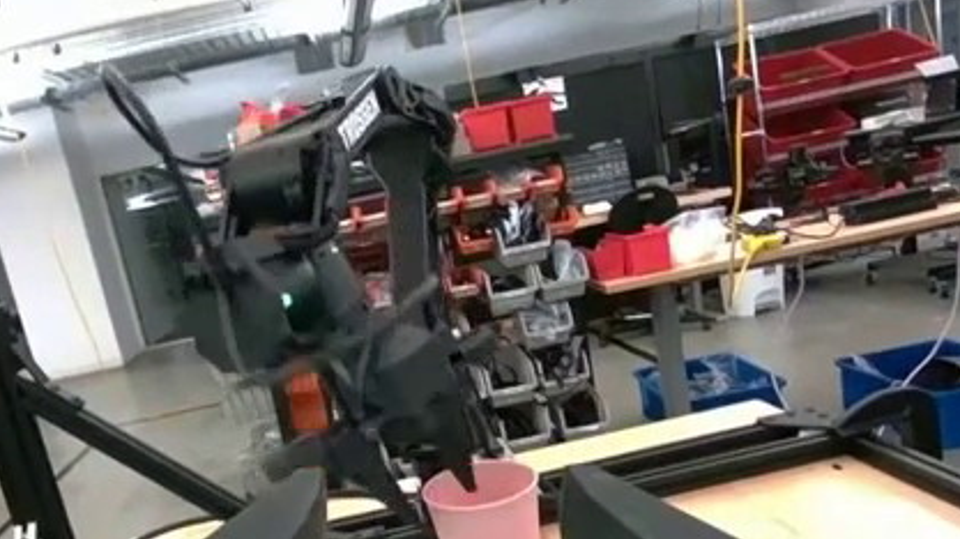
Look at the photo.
Getting the TCP in line with the cup takes 6 centimeters right and 21 centimeters down.
Depth-wise, along the approach, the cup lies in front of the fingers by 33 centimeters.
